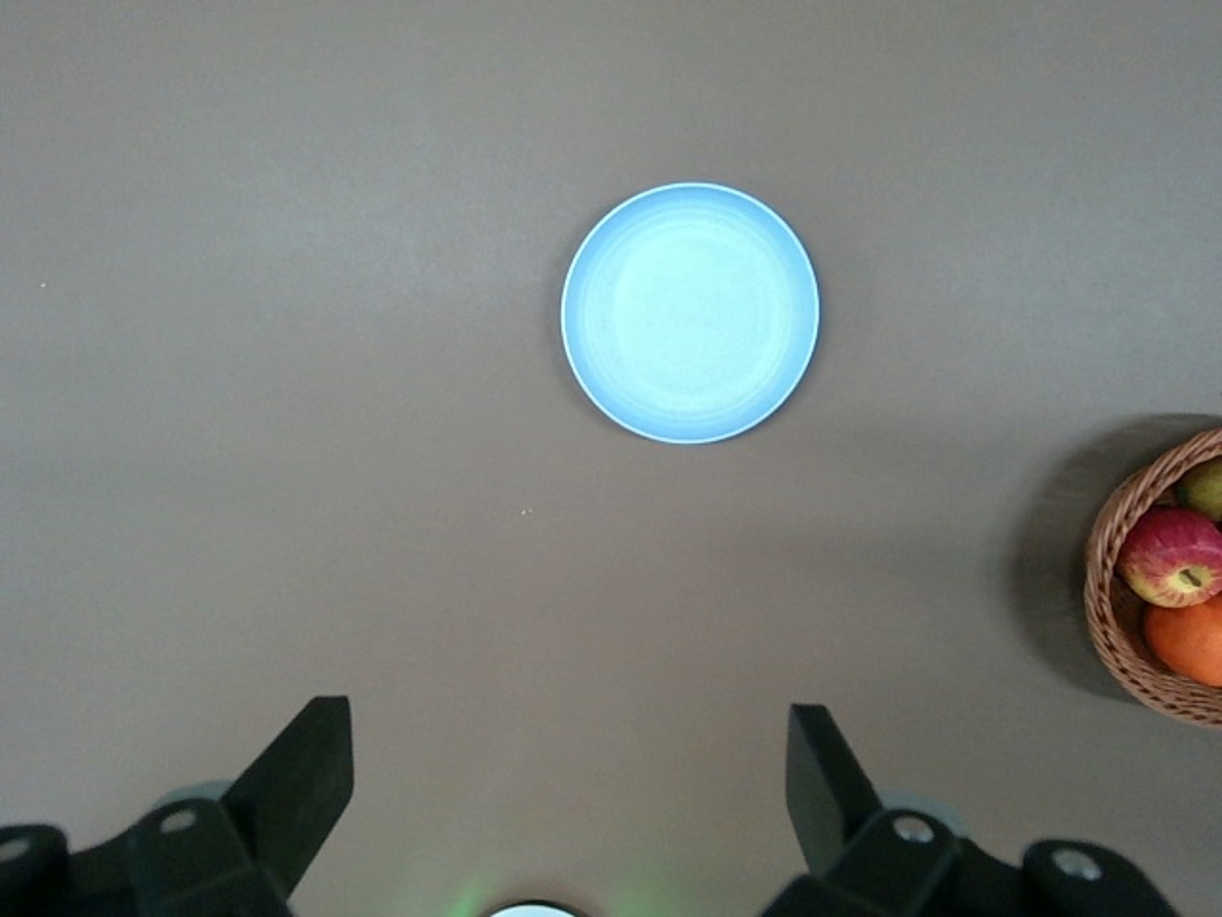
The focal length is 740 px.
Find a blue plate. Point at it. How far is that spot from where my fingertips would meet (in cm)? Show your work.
Where the fingertips would meet: at (570, 746), depth ≈ 16.4 cm
Blue plate: at (688, 316), depth ≈ 58.9 cm
Forward = object depth - fingertip depth = 58.9 - 16.4 = 42.5 cm
Right of the fingertips ≈ 6.7 cm
Down from the fingertips ≈ -18.2 cm
Distance = √(forward² + right² + down²) = √(42.5² + 6.7² + (-18.2)²) = 46.7 cm
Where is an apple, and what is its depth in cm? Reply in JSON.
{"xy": [1175, 554], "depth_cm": 52.9}
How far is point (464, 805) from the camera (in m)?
0.694
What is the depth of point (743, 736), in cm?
66.2
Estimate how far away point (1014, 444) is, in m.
0.598
